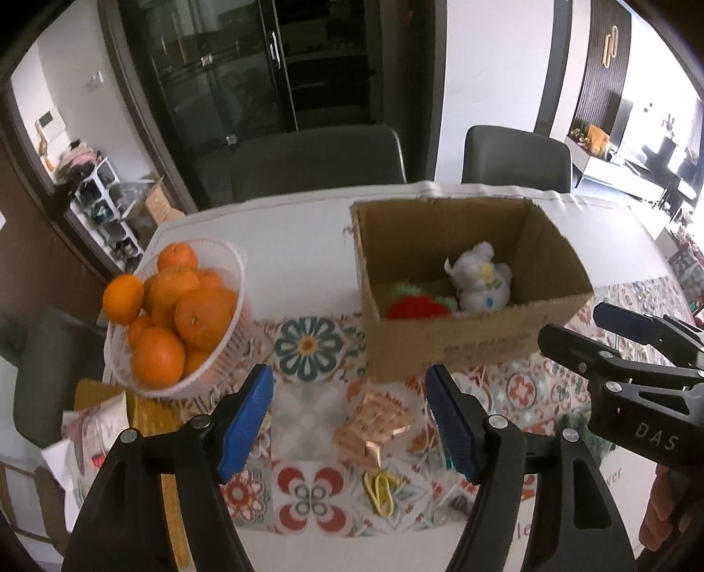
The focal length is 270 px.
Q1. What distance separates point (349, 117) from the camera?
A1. 2051 mm.

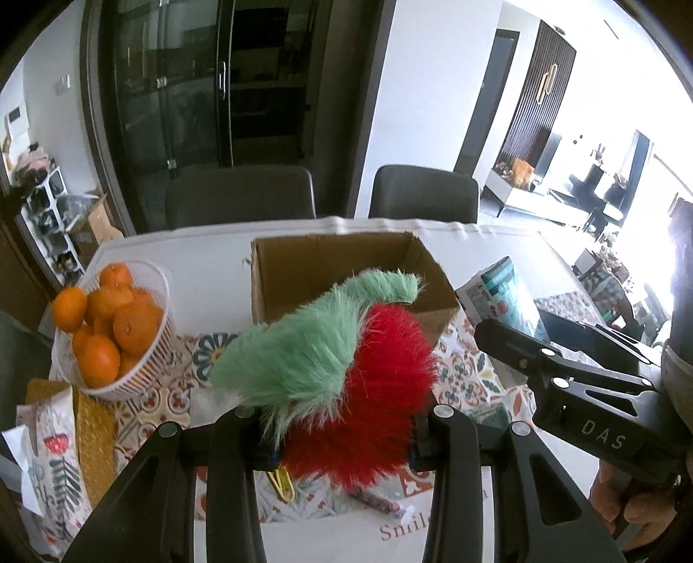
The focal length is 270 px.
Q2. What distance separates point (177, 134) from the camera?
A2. 1029 mm.

